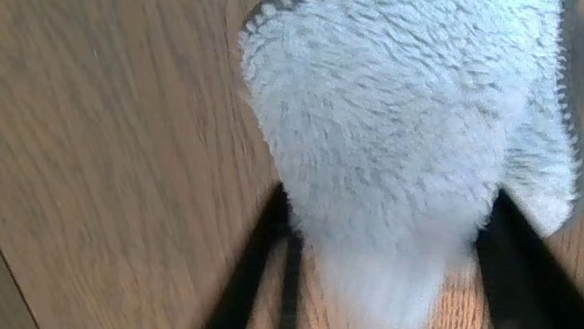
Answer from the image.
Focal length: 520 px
Would you say the surface at (217,246) sits under 20 cm away from the camera?
=> no
Along the viewing direction, how far away is the surface at (174,141)?
=> around 29 cm
Where along the depth axis is the surface at (212,258), counting from the camera?
=> around 32 cm
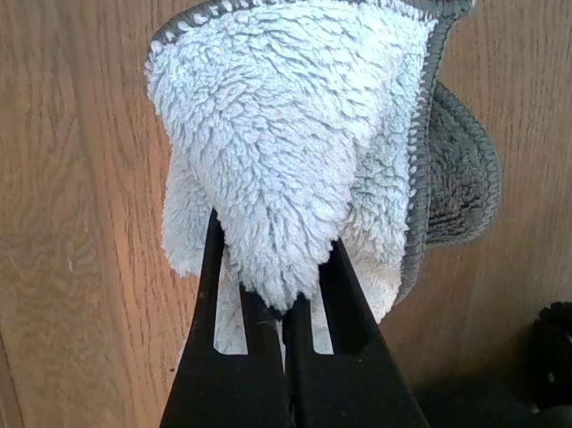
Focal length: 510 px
Would you say the surface at (124,48) sits under 20 cm away from the camera?
=> no
Along the viewing direction, how far away is the surface at (134,246)?
=> around 49 cm
Where along the depth axis is the surface at (475,279), counting from the camera?
=> around 54 cm
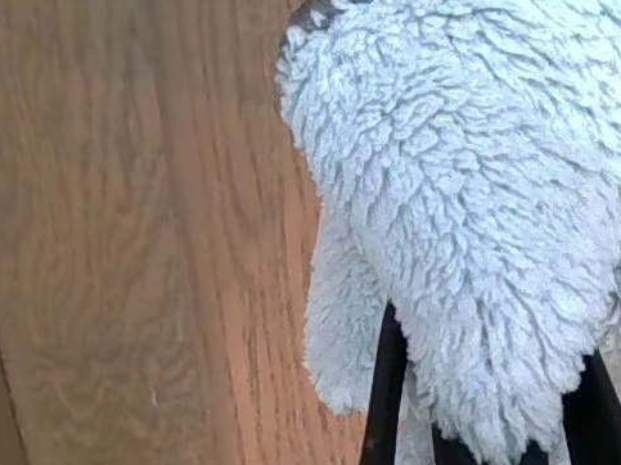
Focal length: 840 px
Would you say the surface at (179,378) sits under 30 cm away from the camera?
=> no
Along the viewing direction, how far away is the surface at (212,21)?
=> around 45 cm
Where along the depth axis is the surface at (113,168), counting from the camera?
=> around 48 cm
